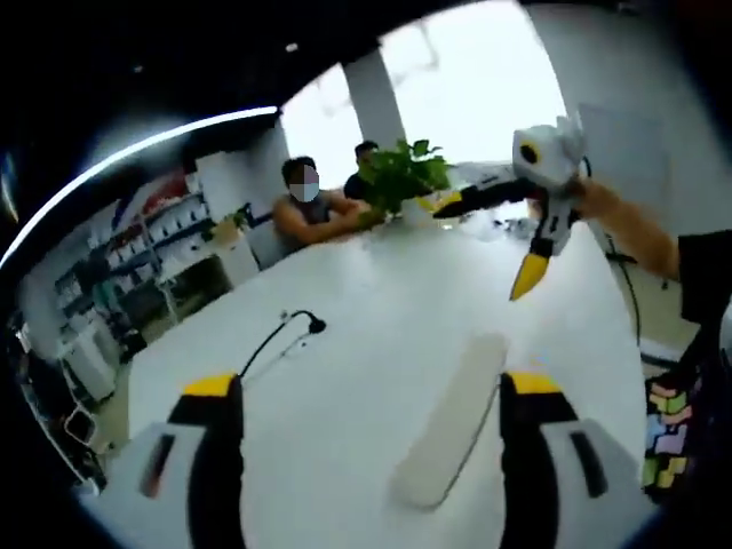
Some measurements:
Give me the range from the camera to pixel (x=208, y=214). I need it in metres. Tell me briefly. In camera coordinates, pixel (x=208, y=214) has a depth of 3.75 meters.
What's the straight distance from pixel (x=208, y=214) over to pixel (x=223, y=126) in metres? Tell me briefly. The estimated distance from pixel (x=223, y=126) to pixel (x=208, y=214) is 1.73 meters.
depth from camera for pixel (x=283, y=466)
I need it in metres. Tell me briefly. From where the picture was taken, pixel (x=283, y=466) is about 0.20 meters away.
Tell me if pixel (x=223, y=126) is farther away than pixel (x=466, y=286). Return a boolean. true
